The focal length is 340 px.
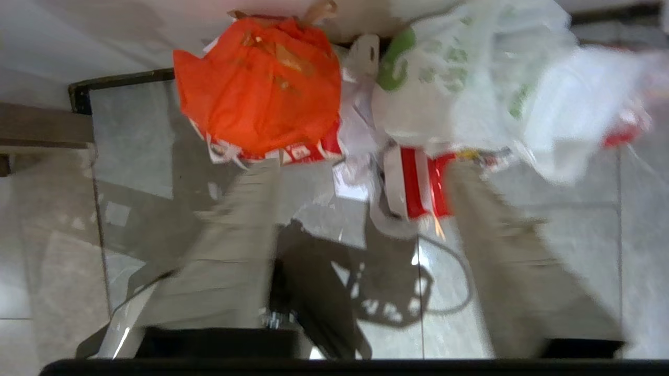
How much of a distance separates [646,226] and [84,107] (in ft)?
4.308

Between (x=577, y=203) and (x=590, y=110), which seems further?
(x=577, y=203)

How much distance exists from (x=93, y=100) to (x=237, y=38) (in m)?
0.612

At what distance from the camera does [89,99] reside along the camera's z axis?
0.869 meters

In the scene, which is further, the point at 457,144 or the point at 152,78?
the point at 152,78

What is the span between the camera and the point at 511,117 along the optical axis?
591mm

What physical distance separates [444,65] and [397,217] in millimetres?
367

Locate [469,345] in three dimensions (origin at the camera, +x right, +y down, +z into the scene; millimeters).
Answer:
(297, 346, 749)

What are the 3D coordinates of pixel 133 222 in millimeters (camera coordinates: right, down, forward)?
(-525, 83, 876)

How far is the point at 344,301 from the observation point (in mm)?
792

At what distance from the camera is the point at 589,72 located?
1.791 feet

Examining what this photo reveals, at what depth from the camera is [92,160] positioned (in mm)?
879

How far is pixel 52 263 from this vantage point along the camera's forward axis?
926mm

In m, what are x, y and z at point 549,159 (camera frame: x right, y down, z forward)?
(0.367, -0.053, 0.577)

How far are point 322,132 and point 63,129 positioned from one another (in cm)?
67.2

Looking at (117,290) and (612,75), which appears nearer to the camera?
(612,75)

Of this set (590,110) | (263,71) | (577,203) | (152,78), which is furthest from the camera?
(152,78)

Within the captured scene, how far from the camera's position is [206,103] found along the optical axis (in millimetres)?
484

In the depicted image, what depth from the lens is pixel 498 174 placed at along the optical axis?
0.720m

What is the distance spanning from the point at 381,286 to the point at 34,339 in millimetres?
992

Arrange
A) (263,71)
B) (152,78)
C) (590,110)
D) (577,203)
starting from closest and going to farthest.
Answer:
(263,71) → (590,110) → (577,203) → (152,78)

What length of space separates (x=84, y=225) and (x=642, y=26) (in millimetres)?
1360

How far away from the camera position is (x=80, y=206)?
0.897 meters
